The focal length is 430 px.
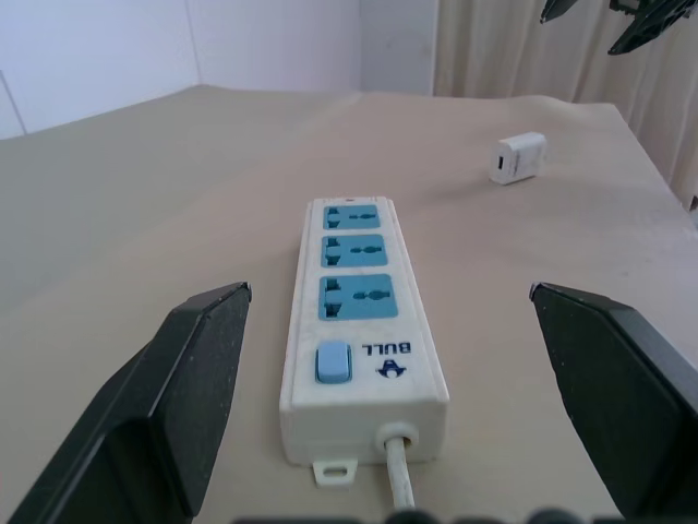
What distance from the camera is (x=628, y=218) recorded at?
31.5 centimetres

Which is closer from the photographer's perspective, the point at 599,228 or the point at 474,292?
the point at 474,292

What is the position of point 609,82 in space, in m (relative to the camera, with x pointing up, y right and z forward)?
(0.518, 0.741, 1.211)

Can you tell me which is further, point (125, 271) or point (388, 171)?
point (388, 171)

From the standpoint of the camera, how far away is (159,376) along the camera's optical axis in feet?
0.209

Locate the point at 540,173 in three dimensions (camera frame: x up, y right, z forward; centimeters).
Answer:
(8.5, 17.9, 40.1)

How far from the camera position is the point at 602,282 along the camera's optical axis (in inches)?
9.70

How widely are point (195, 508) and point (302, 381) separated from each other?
0.076 meters

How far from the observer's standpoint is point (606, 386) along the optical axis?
0.073m

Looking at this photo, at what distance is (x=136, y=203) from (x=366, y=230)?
240mm

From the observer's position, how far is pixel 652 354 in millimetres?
67

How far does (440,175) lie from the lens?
407mm

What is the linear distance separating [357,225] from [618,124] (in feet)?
1.577

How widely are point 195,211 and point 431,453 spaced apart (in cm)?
27.9

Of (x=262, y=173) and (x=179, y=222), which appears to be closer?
(x=179, y=222)

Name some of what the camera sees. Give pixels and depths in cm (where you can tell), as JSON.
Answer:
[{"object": "thin white cord", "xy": [397, 487]}, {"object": "blue switch", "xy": [331, 361], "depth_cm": 14.7}]

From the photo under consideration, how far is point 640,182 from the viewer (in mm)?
375

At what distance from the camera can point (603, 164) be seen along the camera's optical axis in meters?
0.419
